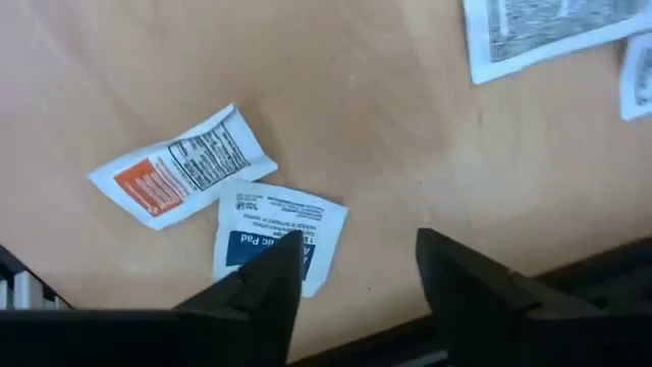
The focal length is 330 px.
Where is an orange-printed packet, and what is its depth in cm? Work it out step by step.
Location: (164, 181)
Endpoints: (167, 141), (201, 208)
Size in pixels = √((201 − 167)² + (208 − 141)²) = 75 px
Actual size ≈ 2.8 cm
Depth = focal length × actual size / size in pixels = 330 × 2.8 / 75 = 12.3 cm
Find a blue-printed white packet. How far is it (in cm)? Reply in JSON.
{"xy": [266, 210], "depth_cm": 13.0}
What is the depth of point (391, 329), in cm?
16.4
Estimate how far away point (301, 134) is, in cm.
11.7
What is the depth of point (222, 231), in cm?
13.3
